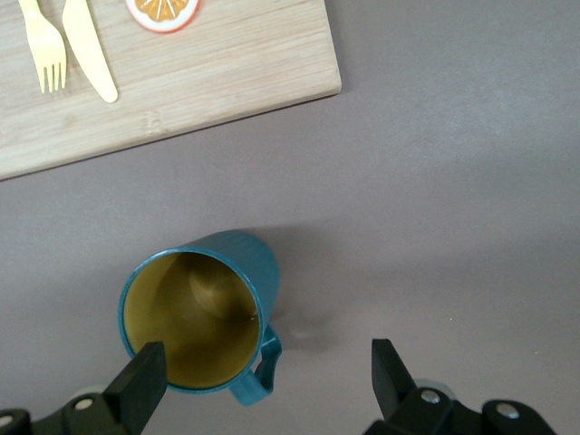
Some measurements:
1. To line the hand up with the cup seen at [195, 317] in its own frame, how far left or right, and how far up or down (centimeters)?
It's 6.1 centimetres to the left and 2.5 centimetres down.
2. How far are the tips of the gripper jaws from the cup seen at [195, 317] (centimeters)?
About 11.6 centimetres from the cup seen at [195, 317].
